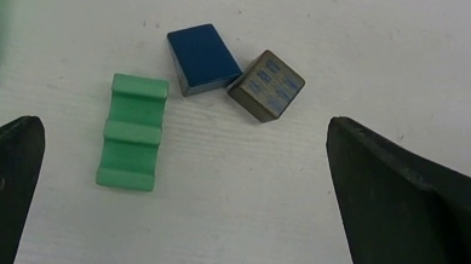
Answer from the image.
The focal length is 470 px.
Suppose the picture is drawn on a screen starting at its bottom row. Which shows up first, the green block near (132,130) or the dark blue notched block near (205,63)?
Answer:
the green block
Which direction of camera yaw, left or right, would bring the green block near (132,130) closer to the middle of the image?
Answer:
left
If a flashlight at the green block near (132,130) were aimed straight at the dark blue notched block near (205,63), which way across the photo would its beam point, left or right?
Answer:
right
